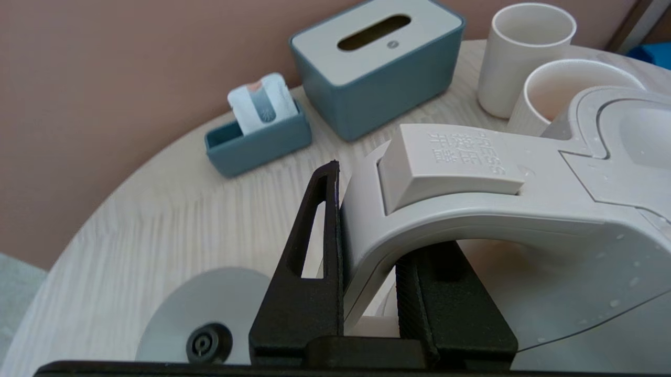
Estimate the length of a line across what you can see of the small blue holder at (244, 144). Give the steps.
True size ≈ 11.9 cm
Opposite edges: (209, 159), (307, 118)
Size in pixels = sqrt((307 - 209)^2 + (159 - 118)^2) = 106 px
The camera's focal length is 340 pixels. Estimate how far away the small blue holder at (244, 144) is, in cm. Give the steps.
Depth = focal length * true size / size in pixels = 340 * 11.9 / 106 = 38.2 cm
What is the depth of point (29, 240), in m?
0.54
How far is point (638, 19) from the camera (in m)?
0.65
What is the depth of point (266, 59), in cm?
45.1
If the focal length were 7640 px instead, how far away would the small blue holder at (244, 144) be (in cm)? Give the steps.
Depth = focal length * true size / size in pixels = 7640 * 11.9 / 106 = 857.7 cm
